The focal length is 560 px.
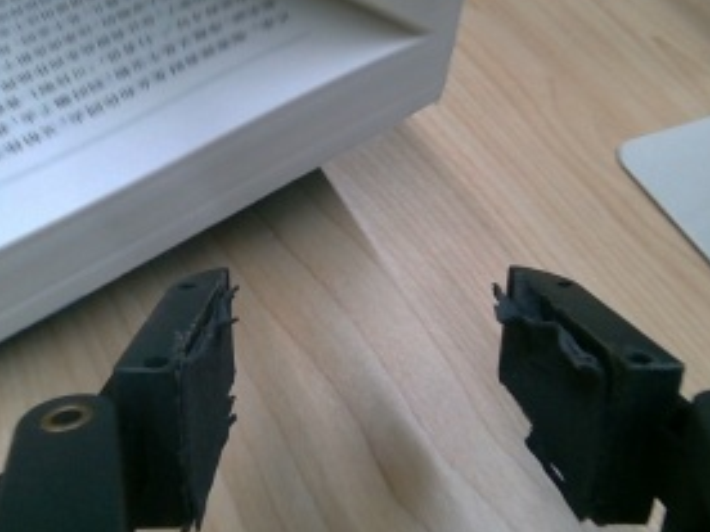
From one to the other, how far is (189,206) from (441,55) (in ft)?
0.228

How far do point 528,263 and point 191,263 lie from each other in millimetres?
91

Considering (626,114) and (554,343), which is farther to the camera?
(626,114)

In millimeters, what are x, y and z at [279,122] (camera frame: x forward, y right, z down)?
(116, -16, -30)

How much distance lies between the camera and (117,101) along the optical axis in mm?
112

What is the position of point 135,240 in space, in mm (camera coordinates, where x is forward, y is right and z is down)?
(112, -45, -5)

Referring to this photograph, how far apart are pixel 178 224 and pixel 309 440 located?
0.055 metres

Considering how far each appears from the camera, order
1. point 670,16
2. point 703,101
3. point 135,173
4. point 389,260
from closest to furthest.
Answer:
point 135,173 → point 389,260 → point 703,101 → point 670,16

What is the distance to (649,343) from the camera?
7.4cm

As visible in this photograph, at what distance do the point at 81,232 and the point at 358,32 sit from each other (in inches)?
2.91

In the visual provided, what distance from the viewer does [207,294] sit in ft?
0.283

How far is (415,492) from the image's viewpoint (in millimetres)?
120

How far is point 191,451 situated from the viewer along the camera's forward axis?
70 millimetres

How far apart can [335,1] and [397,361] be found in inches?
3.39

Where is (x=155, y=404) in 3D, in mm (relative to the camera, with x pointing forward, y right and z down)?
(66, -24, 17)

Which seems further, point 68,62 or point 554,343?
point 68,62

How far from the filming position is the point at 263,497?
114 millimetres

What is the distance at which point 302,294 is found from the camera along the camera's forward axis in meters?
0.140

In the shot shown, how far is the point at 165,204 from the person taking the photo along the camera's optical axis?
0.110 meters

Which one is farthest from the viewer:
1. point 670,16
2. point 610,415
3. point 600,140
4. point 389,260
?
point 670,16

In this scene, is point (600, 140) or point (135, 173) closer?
point (135, 173)

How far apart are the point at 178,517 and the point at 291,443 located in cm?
5.2

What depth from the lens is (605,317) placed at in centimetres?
8.1
